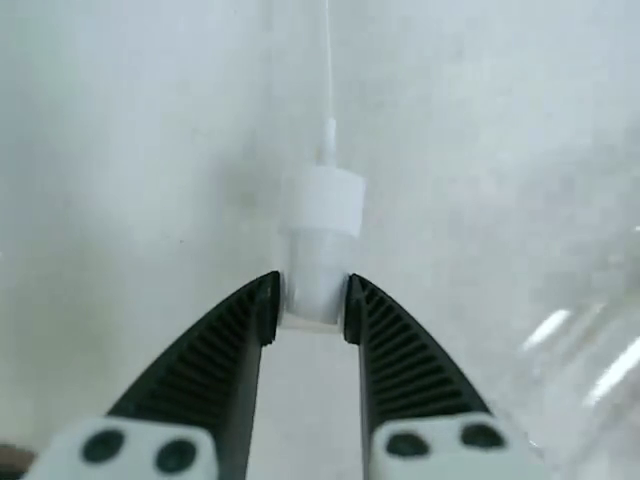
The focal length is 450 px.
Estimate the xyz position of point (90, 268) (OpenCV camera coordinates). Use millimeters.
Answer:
(-89, 11, 168)

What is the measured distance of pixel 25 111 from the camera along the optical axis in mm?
175

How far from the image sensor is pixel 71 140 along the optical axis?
0.567ft

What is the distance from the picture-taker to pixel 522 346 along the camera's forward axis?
0.157 metres

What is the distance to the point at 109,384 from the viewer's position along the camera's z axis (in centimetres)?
16.4

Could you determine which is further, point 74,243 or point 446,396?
point 74,243

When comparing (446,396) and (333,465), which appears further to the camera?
(333,465)

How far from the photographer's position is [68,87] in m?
0.175

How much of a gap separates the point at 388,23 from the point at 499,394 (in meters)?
0.139

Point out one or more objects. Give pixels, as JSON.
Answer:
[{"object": "clear bottle", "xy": [600, 361]}]

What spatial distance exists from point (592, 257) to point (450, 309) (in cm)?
5.2

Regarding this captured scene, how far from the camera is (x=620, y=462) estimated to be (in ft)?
0.498

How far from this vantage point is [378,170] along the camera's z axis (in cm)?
16.4

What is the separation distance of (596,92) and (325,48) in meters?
0.099

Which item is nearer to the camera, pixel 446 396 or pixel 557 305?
pixel 446 396

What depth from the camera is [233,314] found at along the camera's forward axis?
0.115 metres

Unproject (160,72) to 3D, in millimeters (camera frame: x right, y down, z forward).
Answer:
(-65, -64, 173)

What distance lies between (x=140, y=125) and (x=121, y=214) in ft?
0.113
